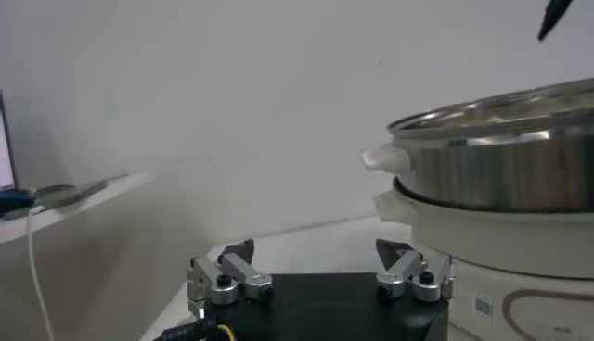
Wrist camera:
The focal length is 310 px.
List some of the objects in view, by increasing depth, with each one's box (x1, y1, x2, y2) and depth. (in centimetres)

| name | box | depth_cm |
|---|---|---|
| stainless steel steamer pot | [388, 79, 594, 213] | 22.0 |
| white electric cooker | [362, 80, 594, 340] | 23.8 |
| computer monitor | [0, 90, 16, 191] | 64.7 |

